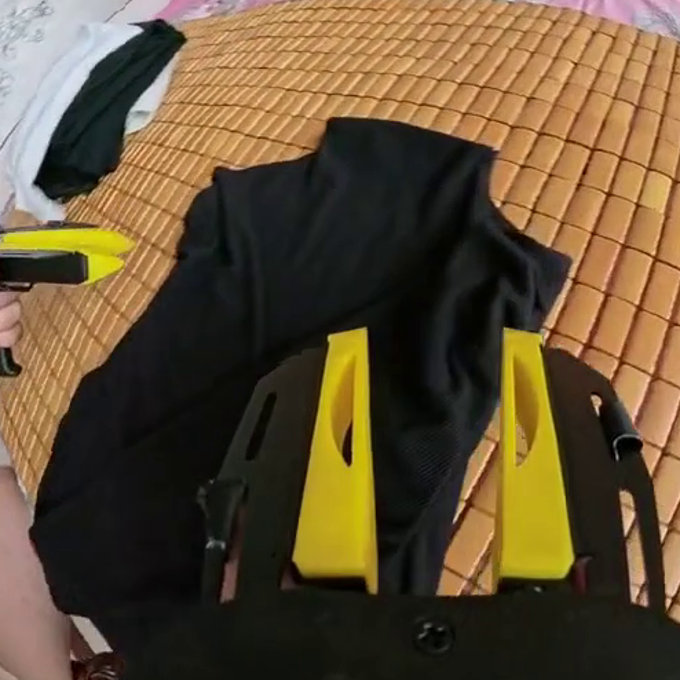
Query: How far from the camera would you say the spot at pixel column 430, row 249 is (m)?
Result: Looks like 0.255 meters.
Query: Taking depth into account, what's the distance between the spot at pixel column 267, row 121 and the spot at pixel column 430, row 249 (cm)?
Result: It's about 26.5 centimeters.
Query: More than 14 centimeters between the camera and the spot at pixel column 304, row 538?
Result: Nope
